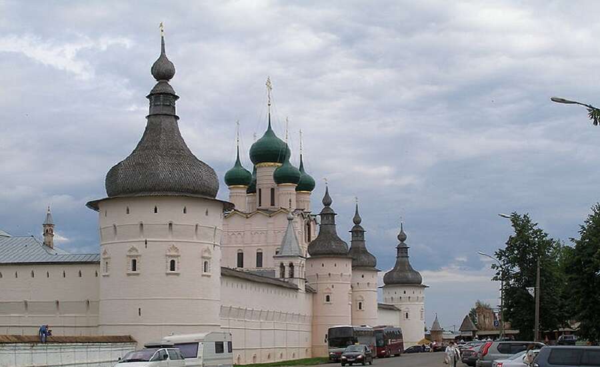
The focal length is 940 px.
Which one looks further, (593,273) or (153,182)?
(153,182)

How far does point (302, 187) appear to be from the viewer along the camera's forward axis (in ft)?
254

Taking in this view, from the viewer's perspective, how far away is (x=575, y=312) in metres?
35.5

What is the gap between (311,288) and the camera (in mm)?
70000

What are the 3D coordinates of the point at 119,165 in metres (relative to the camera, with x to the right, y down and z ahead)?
(-8.19, -0.80, 42.62)

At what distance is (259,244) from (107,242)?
30.1 m

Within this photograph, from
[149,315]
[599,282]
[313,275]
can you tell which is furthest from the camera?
[313,275]

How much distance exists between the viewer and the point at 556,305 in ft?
145

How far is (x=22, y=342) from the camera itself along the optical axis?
28141mm

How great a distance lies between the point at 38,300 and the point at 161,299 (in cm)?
663

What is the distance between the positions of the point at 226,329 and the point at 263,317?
24.2 ft

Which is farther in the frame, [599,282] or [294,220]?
[294,220]

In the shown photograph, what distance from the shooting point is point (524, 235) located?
43031mm

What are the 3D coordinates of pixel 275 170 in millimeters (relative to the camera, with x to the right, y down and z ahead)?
(-1968, -1024, 74188)

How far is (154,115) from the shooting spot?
4406cm

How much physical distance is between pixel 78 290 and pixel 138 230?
4.85 meters

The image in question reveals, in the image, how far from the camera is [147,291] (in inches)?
1631

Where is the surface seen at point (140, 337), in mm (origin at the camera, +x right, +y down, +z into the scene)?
(-6937, 6705, 40938)

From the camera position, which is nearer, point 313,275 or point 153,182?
point 153,182

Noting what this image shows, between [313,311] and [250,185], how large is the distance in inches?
485

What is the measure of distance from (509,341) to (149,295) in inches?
671

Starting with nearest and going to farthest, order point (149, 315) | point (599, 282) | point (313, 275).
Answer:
point (599, 282), point (149, 315), point (313, 275)

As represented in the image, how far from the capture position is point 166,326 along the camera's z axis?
41125 mm
